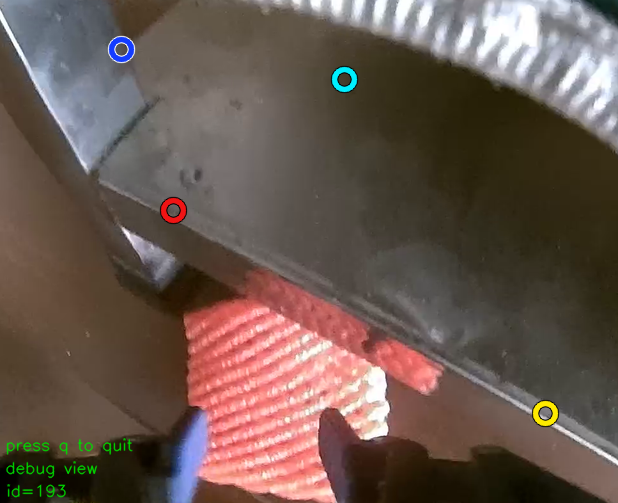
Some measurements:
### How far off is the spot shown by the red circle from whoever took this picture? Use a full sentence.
The camera sees the spot shown by the red circle at a depth of 13 cm.

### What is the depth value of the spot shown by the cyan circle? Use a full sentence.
The z-distance from the camera to the spot shown by the cyan circle is 15 cm.

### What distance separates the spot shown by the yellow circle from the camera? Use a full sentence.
Measured from the camera, the spot shown by the yellow circle is 11 cm away.

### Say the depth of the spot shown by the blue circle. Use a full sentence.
Relative to the camera, the spot shown by the blue circle sits at a depth of 12 cm.

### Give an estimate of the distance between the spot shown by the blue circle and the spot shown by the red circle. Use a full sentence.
As the crow flies, the spot shown by the blue circle to the spot shown by the red circle is 5 cm.

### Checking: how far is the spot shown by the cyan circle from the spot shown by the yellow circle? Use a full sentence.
The direct distance between the spot shown by the cyan circle and the spot shown by the yellow circle works out to 12 cm.

